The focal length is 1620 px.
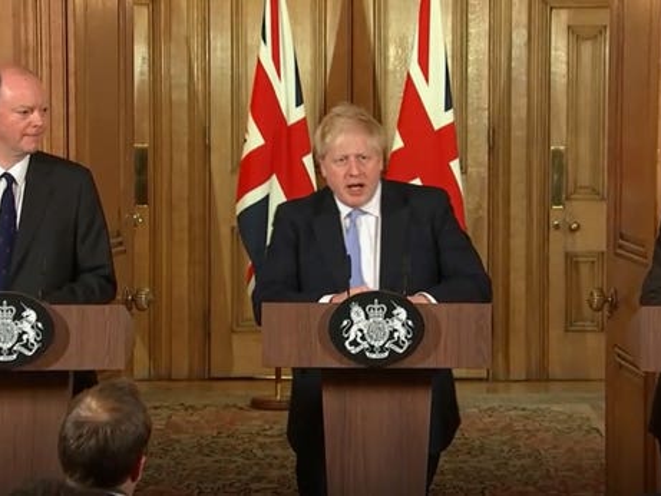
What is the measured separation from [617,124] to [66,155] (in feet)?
6.27

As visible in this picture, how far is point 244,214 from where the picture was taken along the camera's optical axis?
7734mm

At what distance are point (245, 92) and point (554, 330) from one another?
2198 millimetres

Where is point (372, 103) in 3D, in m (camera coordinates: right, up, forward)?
(0.23, 0.79, 8.95)

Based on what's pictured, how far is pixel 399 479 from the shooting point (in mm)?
4017

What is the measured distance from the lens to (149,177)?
29.8ft

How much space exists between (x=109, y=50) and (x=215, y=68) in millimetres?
3340

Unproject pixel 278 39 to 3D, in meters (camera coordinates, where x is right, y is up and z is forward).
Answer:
(-0.25, 1.00, 7.81)

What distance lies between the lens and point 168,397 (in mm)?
8710

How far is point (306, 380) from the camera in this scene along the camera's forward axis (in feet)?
14.4

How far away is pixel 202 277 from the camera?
914cm

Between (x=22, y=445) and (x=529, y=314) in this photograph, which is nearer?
(x=22, y=445)

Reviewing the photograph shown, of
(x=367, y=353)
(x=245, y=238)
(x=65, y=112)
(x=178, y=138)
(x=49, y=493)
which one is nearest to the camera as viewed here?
(x=49, y=493)

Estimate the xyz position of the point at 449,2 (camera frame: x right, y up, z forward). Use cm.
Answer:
(66, 137, 902)

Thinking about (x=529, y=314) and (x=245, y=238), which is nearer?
(x=245, y=238)

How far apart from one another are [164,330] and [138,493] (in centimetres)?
271

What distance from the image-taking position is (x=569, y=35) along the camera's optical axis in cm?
910

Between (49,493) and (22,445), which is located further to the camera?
(22,445)

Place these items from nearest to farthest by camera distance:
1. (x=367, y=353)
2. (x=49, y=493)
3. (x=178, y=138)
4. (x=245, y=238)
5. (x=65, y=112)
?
(x=49, y=493) < (x=367, y=353) < (x=65, y=112) < (x=245, y=238) < (x=178, y=138)

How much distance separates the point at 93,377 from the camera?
4.28 meters

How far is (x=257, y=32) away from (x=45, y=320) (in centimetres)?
551

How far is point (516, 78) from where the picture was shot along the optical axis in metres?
9.06

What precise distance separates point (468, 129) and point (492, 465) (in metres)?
2.57
